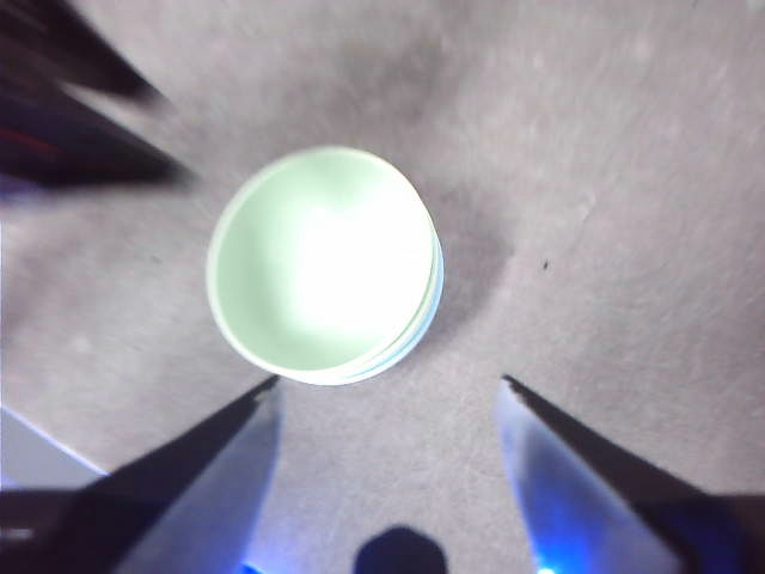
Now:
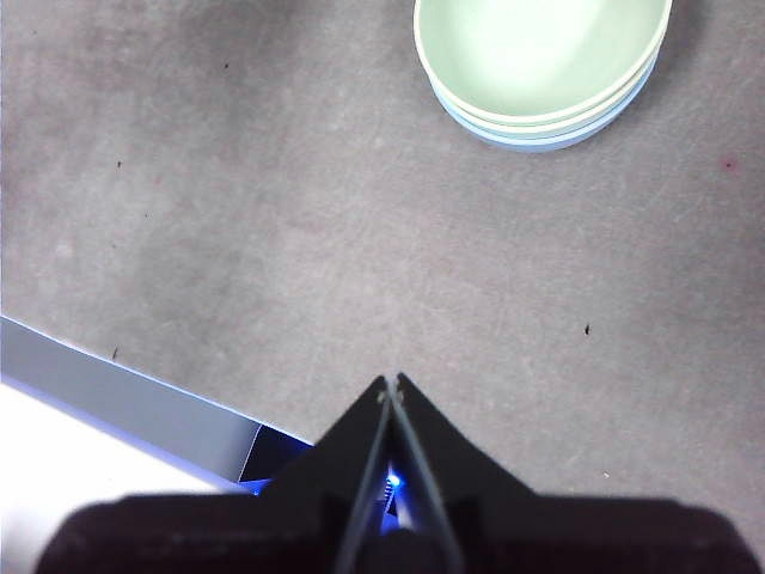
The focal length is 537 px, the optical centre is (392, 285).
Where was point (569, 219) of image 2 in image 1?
[638, 395]
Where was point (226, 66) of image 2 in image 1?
hidden
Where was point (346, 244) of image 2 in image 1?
[388, 384]
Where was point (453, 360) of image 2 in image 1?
[498, 539]
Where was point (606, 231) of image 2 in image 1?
[679, 415]
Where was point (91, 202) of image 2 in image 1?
[120, 297]
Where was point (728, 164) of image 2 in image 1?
out of view
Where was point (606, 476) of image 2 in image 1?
out of view
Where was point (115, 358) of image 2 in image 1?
hidden
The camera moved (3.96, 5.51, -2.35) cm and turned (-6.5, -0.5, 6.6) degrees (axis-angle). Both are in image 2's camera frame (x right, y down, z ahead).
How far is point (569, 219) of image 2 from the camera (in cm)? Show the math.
Match in image 1: (638, 395)
Lens distortion: small
Corrected for the turn = (638, 395) rotated by (6.5, 0.5, -6.6) degrees = (648, 304)
Parallax in y = 304 - 219 = 85 px
Pixels from centre = 304 - 285 = 19 px
Depth = (focal length * move down - pixels from centre * move ahead) / parallax = (537 * 5.51 - 19 * (-2.35)) / 85 = (2958.87 - (-44.65)) / 85 = 3003.52 / 85 = 35.3 cm
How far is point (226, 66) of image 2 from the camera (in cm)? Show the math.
Match in image 1: hidden, so can't triangulate
Depth ≈ 44.7 cm
